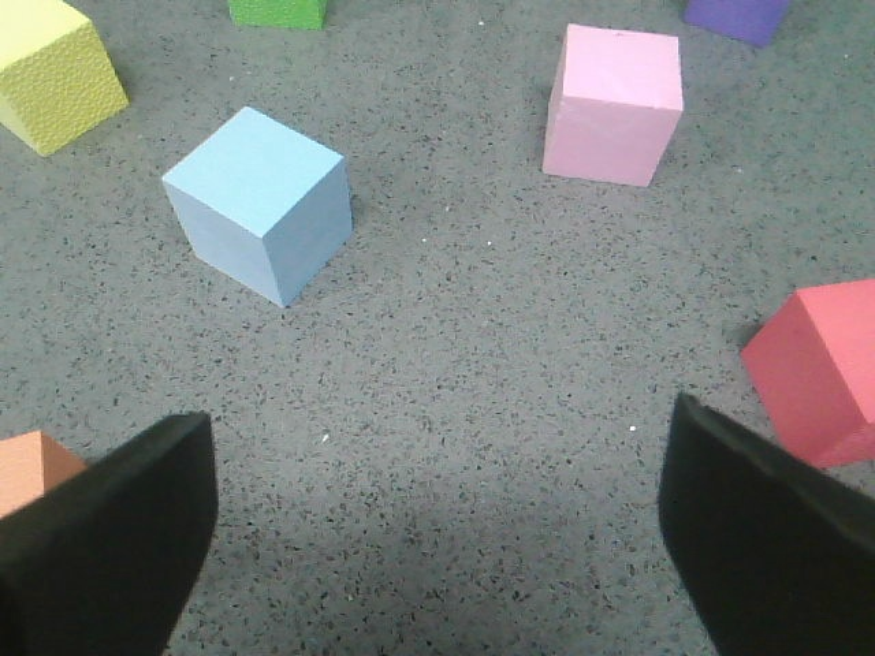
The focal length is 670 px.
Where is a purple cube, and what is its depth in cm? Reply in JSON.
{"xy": [752, 21], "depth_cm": 45.5}
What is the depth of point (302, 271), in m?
0.34
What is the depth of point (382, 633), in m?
0.27
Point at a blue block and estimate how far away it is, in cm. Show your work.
Pixel: (260, 194)
Edges: (186, 157), (338, 246)
Apparent size = sqrt((338 - 186)**2 + (246 - 157)**2) = 176 px
Real size ~ 8.6 cm
Depth = focal length * real size / apparent size = 670 * 8.6 / 176 = 32.7 cm
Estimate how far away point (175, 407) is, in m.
0.31
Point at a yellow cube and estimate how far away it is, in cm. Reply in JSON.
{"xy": [59, 82], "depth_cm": 36.9}
